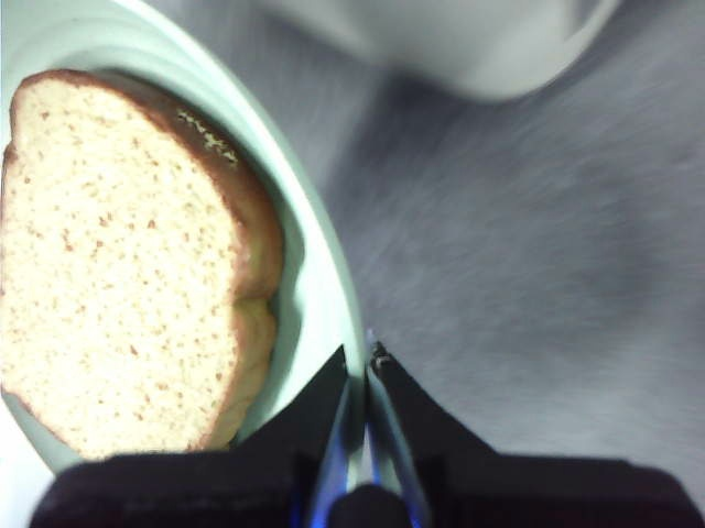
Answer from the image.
Along the viewing direction, how far away is the bread at pixel (122, 264)?
Roughly 6.3 inches.
Is it more than 2 inches from the camera to the surface at (246, 96)? Return a boolean.
true
Which of these is closer to the viewer: the surface at (261, 276) or the surface at (542, 259)?
I'd say the surface at (261, 276).
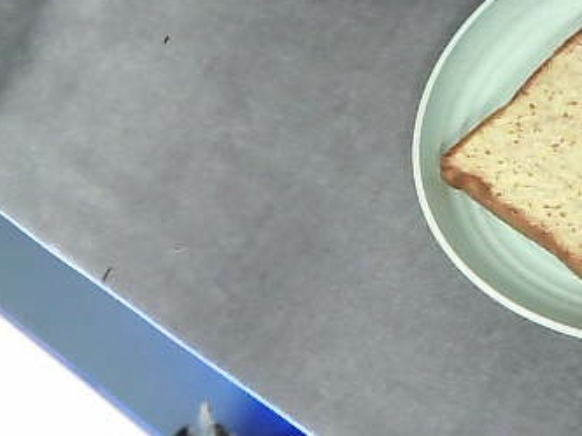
Along the viewing direction, how far away is the surface at (212, 56)?
Roughly 19.1 inches.
Is it more than 39 inches from the camera to the plate at pixel (470, 53)? Return a boolean.
false
Which of these is closer to the viewer: the surface at (521, 4) or the surface at (565, 228)?
I'd say the surface at (565, 228).
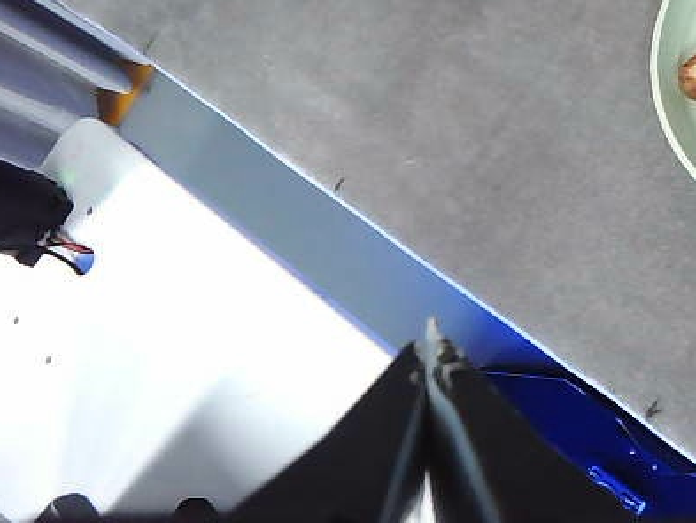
Along the viewing direction, how far away is the surface at (271, 50)?
Roughly 20.6 inches.
Is it more than 10 inches from the camera to the surface at (6, 516)? Return a boolean.
true
Which of these is closer to the viewer: the surface at (2, 401) or the surface at (592, 234)?
I'd say the surface at (592, 234).
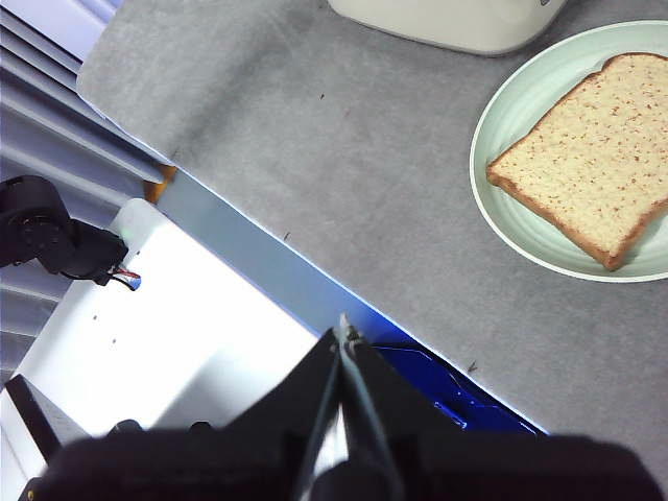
Along the viewing direction, how far away is the bread at pixel (594, 147)?
Roughly 13.2 inches.
Is it more than 30 inches from the camera to the plate at pixel (522, 95)? Return a boolean.
false
Which of these is closer to the viewer: the surface at (588, 207) or the surface at (9, 124)?
I'd say the surface at (588, 207).
